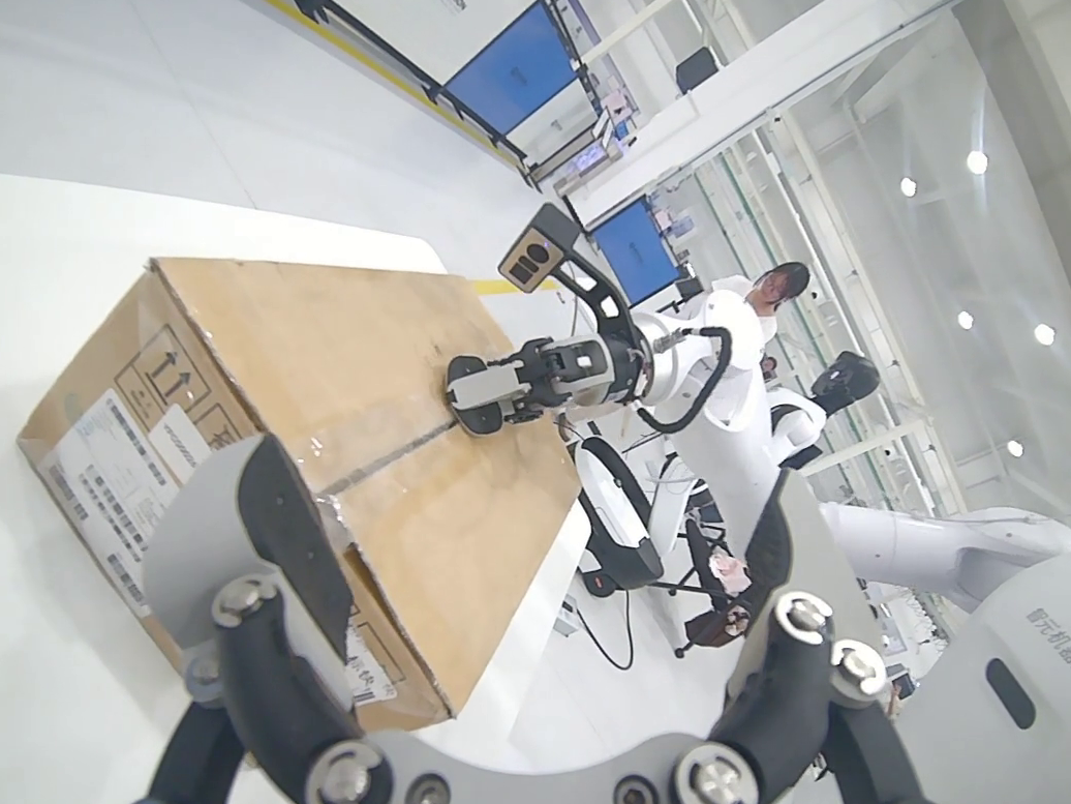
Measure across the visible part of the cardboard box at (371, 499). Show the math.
Real size ≈ 26.8 cm
Edge pixels: (85, 345), (529, 584)
Apparent size = √((529 - 85)² + (584 - 345)²) = 504 px
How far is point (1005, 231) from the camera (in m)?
4.922
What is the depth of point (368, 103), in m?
2.642
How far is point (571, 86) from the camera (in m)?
4.713
